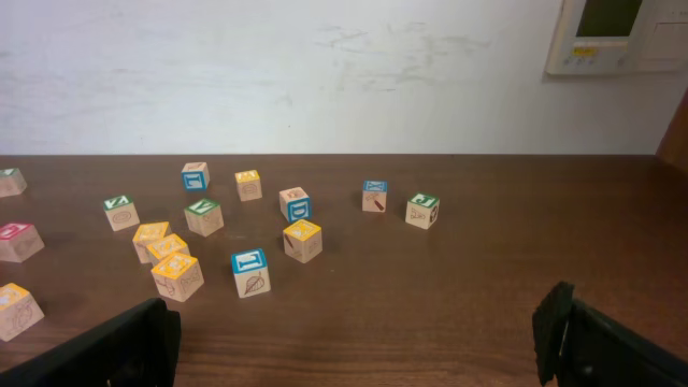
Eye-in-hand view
To fit around the block at <177, 275>, the fingers should spread 4 cm.
The width across the blue-edged cube at <195, 171> works out to 4 cm.
As the crow flies, the block at <177, 275> to the blue-edged cube at <195, 171> is 22 cm.
